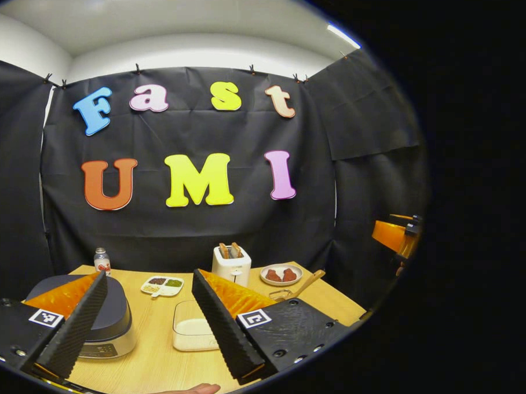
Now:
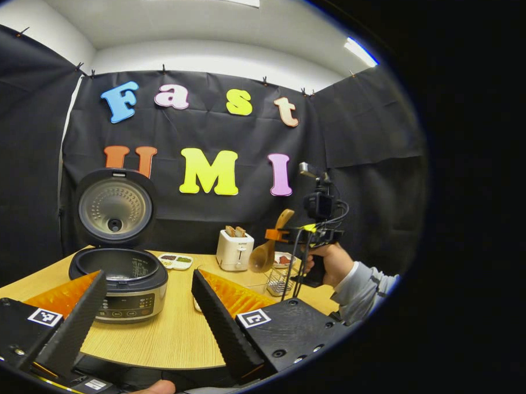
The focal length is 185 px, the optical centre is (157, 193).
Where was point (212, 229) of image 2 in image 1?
[206, 246]
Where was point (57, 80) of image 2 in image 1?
[26, 96]
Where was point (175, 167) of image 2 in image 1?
[160, 178]
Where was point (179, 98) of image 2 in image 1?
[157, 100]
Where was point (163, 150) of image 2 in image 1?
[144, 160]
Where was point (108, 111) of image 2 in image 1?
[82, 123]
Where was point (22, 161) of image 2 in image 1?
[0, 187]
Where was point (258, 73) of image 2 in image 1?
[243, 62]
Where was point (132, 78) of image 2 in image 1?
[105, 84]
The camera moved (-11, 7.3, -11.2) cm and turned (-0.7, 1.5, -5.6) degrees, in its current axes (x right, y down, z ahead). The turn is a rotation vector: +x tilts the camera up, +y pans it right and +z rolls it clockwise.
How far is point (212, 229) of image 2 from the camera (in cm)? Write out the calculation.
Match in image 1: (206, 246)
Lens distortion: too large to triangulate
Depth ~ 101.1 cm
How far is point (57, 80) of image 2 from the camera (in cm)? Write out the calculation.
Match in image 1: (26, 96)
Lens distortion: too large to triangulate
Depth ~ 88.0 cm
